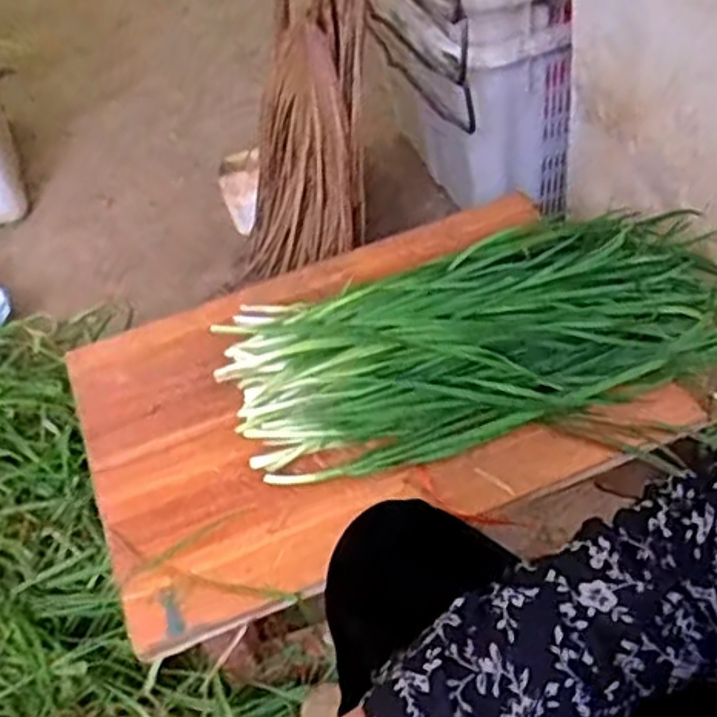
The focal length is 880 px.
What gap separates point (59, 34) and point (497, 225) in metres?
1.176

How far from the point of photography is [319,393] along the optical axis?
31.07 inches

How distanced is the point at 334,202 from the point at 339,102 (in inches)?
4.67

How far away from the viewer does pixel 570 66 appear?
3.570 ft

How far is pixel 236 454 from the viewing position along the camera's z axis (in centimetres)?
82.3

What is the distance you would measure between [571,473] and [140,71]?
1.348 metres

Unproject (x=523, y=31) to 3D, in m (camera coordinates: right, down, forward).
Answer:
(0.198, -0.384, 1.065)

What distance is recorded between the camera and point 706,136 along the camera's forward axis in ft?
2.761

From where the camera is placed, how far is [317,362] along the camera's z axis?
0.787 m

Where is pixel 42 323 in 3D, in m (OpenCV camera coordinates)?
(-0.444, -0.045, 1.287)

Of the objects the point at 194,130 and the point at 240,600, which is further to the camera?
the point at 194,130

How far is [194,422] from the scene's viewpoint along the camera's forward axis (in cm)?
86.9

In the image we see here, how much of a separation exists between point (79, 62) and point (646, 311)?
4.499ft

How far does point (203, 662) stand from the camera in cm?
90.9

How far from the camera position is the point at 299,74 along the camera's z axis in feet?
3.674

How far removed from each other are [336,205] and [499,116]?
240mm

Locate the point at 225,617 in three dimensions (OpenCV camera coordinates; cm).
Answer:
(-10.9, 21.3, 71.3)

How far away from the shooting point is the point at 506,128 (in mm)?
1161

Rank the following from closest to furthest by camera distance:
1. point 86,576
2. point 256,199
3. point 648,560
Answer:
point 648,560 → point 86,576 → point 256,199

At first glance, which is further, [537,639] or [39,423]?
[39,423]

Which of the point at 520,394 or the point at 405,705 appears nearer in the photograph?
the point at 405,705

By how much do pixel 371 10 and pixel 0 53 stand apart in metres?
0.945

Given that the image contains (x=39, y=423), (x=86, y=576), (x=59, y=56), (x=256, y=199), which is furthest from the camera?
(x=59, y=56)
